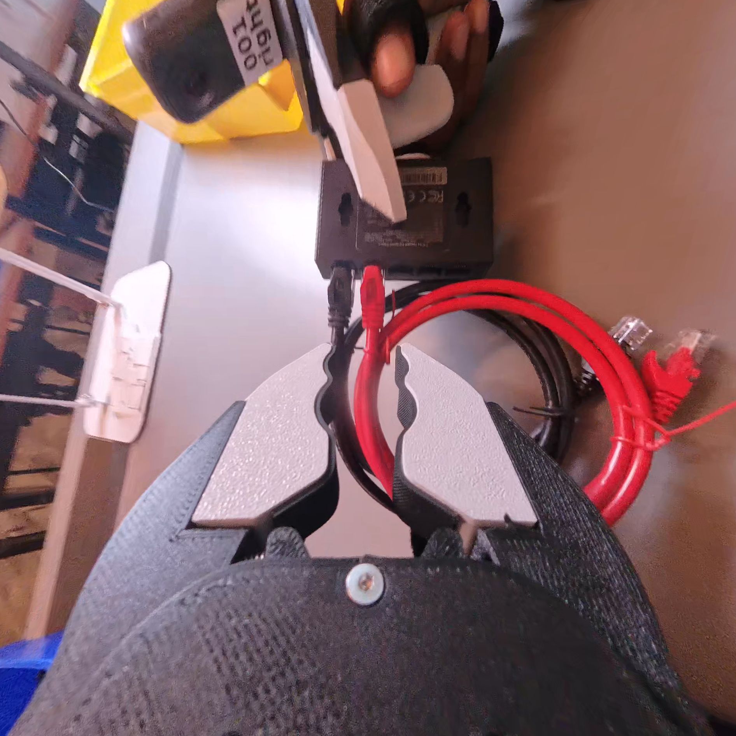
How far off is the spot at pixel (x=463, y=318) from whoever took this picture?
Approx. 18.5 cm.
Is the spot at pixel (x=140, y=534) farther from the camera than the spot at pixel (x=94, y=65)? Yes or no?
No.
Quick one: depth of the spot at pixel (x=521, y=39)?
Approx. 19.6 cm.
